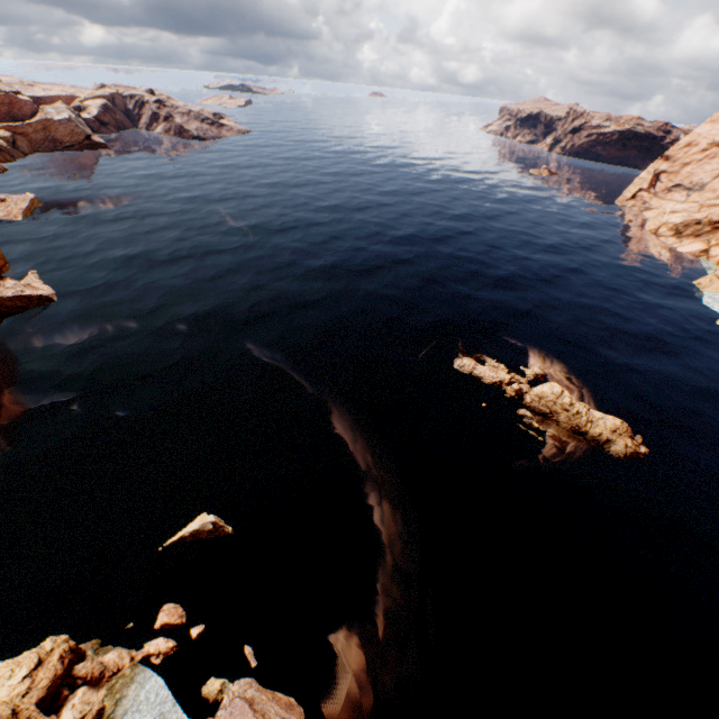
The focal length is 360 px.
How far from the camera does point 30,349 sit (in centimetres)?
3512

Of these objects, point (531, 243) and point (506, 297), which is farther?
point (531, 243)

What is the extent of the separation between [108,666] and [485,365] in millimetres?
36043

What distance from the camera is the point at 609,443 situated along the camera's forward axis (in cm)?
3062

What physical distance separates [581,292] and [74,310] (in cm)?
6632

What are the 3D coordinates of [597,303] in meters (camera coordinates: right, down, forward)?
(33.60, -7.86, 50.84)

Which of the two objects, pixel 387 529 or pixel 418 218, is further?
pixel 418 218

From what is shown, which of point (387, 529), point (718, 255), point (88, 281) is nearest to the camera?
point (387, 529)

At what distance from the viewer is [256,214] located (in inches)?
2694

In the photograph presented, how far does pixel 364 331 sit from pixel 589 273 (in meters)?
42.1

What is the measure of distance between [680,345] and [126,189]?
98.1 m

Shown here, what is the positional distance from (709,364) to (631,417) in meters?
17.2

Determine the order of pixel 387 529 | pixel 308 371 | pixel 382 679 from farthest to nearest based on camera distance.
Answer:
pixel 308 371
pixel 387 529
pixel 382 679

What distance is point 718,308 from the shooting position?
5219 centimetres

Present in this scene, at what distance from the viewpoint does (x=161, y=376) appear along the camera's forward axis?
33.6 m

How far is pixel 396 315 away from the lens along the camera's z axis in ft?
147

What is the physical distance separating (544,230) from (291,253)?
52.0 meters

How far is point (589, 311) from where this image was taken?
48969 mm

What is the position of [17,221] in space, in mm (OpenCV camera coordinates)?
(-55012, -22131, 57812)

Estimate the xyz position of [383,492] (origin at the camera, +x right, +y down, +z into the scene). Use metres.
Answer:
(1.77, 9.73, 26.28)

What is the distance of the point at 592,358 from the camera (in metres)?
40.8

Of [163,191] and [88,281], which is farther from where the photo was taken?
[163,191]

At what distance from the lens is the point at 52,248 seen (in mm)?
51594
